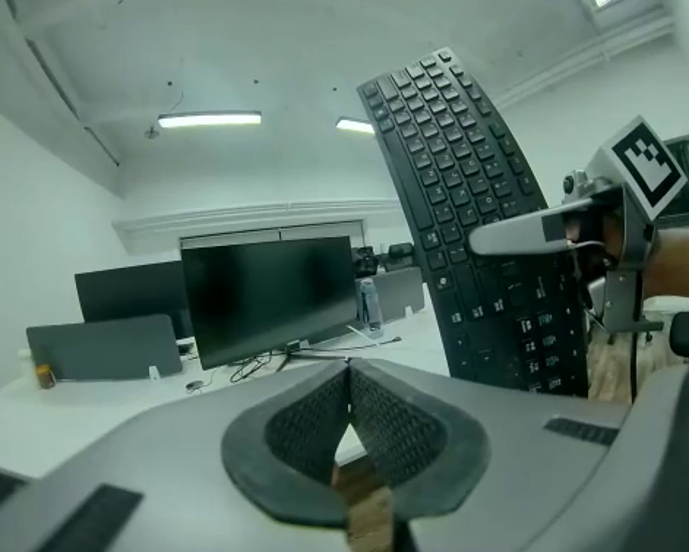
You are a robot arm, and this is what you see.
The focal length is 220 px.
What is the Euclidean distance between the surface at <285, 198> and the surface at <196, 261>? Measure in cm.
It's about 333.1 centimetres.
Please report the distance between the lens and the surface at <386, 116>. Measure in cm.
It's 19.8 centimetres away.
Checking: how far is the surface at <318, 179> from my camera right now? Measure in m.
Close to 3.780 metres.
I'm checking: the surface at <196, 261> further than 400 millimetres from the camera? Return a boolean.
True
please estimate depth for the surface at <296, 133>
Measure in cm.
Close to 331.8 centimetres.
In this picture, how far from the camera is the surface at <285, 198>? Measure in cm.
Maybe 358.2 centimetres.
